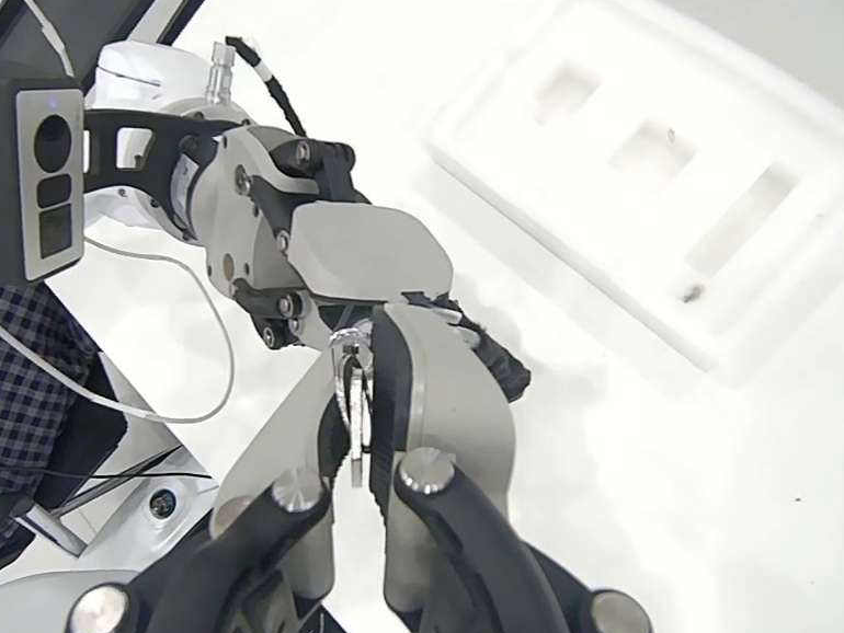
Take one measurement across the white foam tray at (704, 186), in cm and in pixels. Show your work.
Real size ≈ 21.5 cm
Edges: (580, 272), (751, 54)
Size in pixels = sqrt((751 - 580)^2 + (272 - 54)^2) = 277 px
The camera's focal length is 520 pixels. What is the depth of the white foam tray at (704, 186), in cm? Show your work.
Distance = focal length * real size / size in pixels = 520 * 21.5 / 277 = 40.4 cm
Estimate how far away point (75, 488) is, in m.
0.771
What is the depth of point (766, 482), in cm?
39.1
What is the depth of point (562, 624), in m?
0.069
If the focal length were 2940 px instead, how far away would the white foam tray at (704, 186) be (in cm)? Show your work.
Distance = focal length * real size / size in pixels = 2940 * 21.5 / 277 = 228.2 cm
